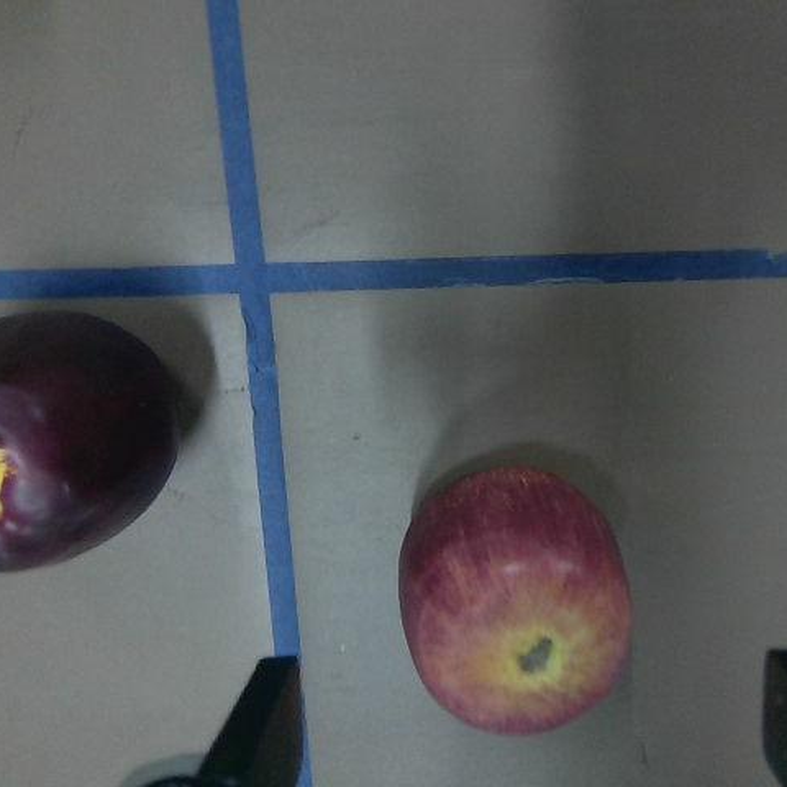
remaining stroke from the jaw tips to the red apple located at (x=514, y=581):
5.8 cm
